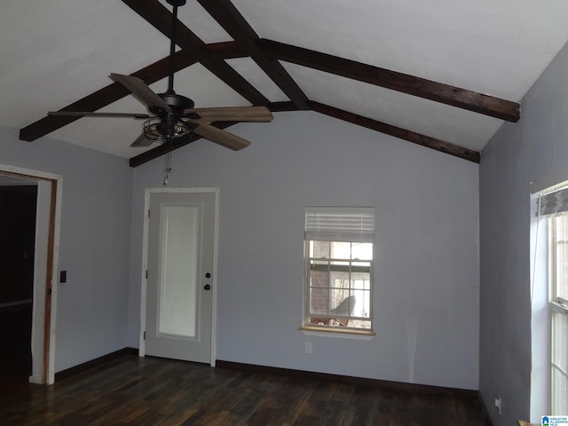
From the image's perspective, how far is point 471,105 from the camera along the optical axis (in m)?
2.68

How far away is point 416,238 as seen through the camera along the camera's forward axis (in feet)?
14.5

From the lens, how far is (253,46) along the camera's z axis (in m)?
3.07

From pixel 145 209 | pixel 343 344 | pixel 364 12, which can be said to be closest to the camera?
pixel 364 12

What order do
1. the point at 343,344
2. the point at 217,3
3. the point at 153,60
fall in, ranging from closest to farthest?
the point at 217,3
the point at 153,60
the point at 343,344

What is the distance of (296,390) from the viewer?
430cm

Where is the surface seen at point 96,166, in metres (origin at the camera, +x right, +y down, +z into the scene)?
(-2.12, -0.53, 4.89)

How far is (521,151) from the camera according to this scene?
2.56 meters

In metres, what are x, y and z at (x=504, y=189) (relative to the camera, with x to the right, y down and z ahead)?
(1.54, -0.16, 3.01)

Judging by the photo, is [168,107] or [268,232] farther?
[268,232]

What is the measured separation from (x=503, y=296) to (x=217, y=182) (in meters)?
3.27

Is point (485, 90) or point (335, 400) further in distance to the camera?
point (335, 400)

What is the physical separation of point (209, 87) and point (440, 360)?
3495 mm

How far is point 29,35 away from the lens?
9.22ft

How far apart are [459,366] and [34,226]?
26.3 ft

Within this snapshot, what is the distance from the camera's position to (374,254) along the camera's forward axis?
4.54 meters

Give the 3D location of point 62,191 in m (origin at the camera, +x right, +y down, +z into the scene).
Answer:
(-2.28, -0.22, 4.45)

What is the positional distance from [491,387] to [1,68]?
447 centimetres

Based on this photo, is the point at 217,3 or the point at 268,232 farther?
the point at 268,232

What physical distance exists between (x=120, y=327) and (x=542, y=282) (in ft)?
15.2

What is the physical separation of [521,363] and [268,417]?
2100mm

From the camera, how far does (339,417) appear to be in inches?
146

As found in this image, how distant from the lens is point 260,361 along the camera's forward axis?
15.9 feet
